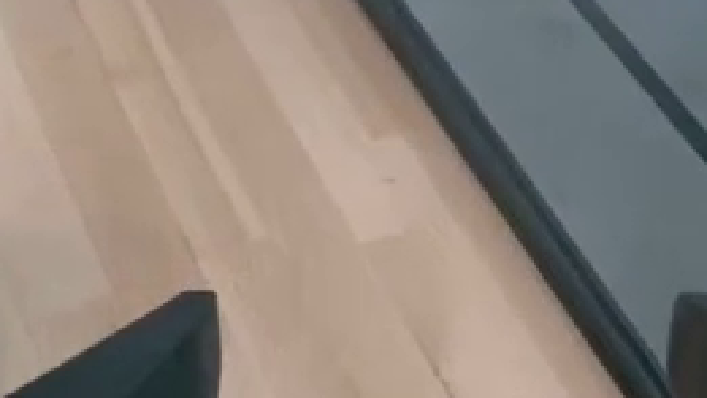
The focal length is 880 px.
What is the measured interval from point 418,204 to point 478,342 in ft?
0.315

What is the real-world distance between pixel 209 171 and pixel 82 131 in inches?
3.03

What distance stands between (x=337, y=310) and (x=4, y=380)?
0.175 meters

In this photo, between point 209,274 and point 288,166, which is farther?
point 288,166

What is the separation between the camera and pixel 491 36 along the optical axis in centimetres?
196.0

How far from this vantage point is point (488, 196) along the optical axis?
565 millimetres

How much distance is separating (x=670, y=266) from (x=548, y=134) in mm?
363

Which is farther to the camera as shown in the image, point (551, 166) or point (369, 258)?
point (551, 166)

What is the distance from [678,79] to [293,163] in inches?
68.22

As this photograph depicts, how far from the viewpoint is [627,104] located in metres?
1.956

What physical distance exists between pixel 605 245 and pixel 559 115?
0.325 metres

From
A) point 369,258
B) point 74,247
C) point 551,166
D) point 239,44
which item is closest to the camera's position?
point 74,247

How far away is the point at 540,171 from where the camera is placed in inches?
69.62

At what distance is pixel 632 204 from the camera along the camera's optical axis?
1784 mm

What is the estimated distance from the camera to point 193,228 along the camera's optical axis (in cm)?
49.5

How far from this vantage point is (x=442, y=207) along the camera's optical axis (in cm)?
55.1

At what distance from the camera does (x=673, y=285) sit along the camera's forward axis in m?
1.692

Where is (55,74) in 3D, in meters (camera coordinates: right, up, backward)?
(-0.179, 0.075, -0.529)

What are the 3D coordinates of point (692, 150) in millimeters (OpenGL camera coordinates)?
(748, 108, -1932)

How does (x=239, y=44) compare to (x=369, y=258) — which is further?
(x=239, y=44)

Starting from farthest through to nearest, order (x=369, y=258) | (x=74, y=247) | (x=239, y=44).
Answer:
(x=239, y=44)
(x=369, y=258)
(x=74, y=247)

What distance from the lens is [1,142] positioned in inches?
19.35

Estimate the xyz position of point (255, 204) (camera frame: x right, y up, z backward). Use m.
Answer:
(-0.057, -0.003, -0.514)
